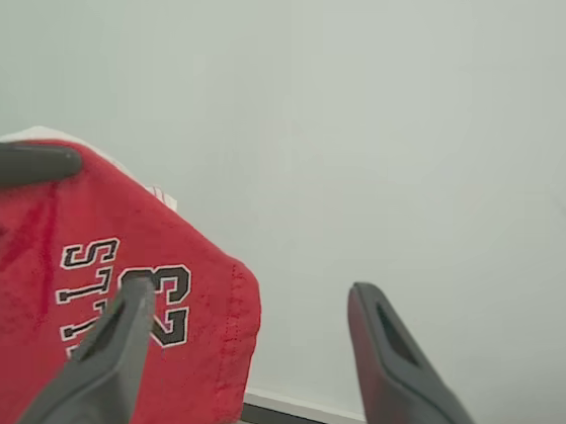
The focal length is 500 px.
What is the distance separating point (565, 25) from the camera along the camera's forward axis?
1.911ft

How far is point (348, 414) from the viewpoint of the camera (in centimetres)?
78.0

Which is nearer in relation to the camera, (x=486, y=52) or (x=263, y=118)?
(x=486, y=52)

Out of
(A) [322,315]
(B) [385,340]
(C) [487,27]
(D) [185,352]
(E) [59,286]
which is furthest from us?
(A) [322,315]

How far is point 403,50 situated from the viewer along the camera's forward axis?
2.094ft

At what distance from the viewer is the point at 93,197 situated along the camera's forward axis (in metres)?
0.183

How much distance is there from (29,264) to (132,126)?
64.0cm

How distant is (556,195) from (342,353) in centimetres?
36.8

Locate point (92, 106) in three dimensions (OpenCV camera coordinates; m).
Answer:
(-0.302, -0.166, 0.784)

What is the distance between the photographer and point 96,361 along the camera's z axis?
0.084m

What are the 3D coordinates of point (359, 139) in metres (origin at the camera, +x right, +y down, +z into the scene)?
(0.100, -0.096, 0.678)

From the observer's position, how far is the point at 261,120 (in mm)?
712

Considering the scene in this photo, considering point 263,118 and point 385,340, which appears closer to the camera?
point 385,340

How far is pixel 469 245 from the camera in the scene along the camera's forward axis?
0.669m

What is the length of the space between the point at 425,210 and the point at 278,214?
207mm

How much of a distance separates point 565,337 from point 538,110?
30.1 cm

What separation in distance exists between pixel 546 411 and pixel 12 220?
759mm

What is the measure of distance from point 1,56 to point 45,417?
900 millimetres

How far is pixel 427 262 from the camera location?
2.267 feet

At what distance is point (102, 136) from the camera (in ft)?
2.588

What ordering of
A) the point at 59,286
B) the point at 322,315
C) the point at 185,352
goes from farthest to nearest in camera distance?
the point at 322,315
the point at 185,352
the point at 59,286

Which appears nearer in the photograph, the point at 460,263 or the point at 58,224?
the point at 58,224

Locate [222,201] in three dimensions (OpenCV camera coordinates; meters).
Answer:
(-0.095, -0.015, 0.758)
